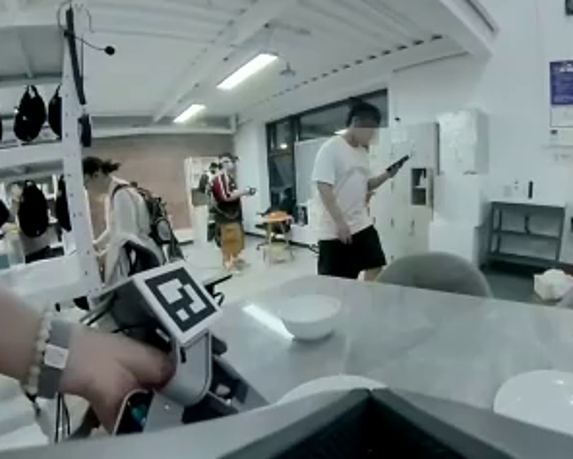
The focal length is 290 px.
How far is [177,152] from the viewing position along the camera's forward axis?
552.6cm

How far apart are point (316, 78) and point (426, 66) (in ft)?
6.030

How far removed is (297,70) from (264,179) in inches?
85.60

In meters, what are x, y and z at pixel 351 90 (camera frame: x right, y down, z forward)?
(0.828, -1.978, 3.820)

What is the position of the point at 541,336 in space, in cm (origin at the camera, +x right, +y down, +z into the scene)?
(39.4, 17.1, 32.3)

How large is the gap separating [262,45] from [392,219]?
252.0 centimetres

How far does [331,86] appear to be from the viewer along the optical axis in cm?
408.2

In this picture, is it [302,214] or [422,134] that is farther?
[302,214]

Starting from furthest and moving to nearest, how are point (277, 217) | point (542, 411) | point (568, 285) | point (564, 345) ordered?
point (277, 217)
point (568, 285)
point (564, 345)
point (542, 411)

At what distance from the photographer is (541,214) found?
2.026 metres

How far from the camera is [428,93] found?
9.550 feet

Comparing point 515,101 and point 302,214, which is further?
point 302,214

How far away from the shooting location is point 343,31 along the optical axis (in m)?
2.823

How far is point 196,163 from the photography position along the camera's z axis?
5.461 metres

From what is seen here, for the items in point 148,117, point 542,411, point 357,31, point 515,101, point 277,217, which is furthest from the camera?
point 148,117

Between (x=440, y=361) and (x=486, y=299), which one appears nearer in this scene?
(x=440, y=361)

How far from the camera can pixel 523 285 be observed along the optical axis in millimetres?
1986

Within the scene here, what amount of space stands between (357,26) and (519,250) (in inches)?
114.52

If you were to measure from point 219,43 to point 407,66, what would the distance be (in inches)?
85.36

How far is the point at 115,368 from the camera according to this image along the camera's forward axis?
0.195m

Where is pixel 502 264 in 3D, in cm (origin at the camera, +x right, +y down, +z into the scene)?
(218.2, 34.4, 239.4)

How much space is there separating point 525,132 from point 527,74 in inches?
23.85

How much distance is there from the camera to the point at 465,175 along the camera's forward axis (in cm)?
238.5
